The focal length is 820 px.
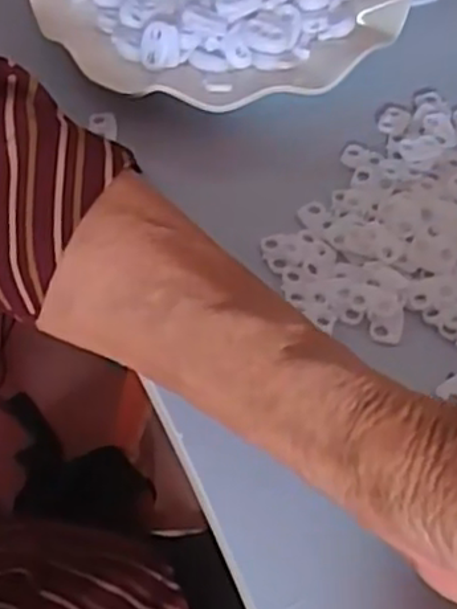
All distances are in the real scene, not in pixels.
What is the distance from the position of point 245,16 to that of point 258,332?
185mm

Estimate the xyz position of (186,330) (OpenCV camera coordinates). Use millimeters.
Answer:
(-13, 8, 245)

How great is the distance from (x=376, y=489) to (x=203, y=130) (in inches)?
7.53

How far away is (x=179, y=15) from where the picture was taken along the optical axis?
360 mm

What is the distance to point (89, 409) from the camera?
3.526 ft

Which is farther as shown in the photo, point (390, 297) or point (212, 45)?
point (212, 45)

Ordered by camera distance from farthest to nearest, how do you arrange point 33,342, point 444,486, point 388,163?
point 33,342, point 388,163, point 444,486

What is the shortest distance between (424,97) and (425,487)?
0.717 feet

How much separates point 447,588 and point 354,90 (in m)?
0.214

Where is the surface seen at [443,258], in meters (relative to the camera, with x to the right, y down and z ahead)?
(0.082, -0.018, 0.311)

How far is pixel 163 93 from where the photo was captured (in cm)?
34.1

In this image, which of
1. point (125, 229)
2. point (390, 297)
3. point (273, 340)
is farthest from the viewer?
point (390, 297)

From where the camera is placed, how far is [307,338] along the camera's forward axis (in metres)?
0.232

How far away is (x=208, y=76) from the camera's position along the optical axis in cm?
35.6

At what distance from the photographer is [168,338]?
249 mm

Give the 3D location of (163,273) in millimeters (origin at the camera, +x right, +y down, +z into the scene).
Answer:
(-20, -10, 251)

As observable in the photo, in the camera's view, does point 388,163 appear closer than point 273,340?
No

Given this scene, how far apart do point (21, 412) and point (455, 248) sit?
849mm

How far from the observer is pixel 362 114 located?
35.4 cm

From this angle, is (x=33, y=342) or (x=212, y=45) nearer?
(x=212, y=45)

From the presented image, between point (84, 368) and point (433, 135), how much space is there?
943 millimetres

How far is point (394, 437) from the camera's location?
0.206 metres

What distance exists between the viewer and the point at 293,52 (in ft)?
1.175
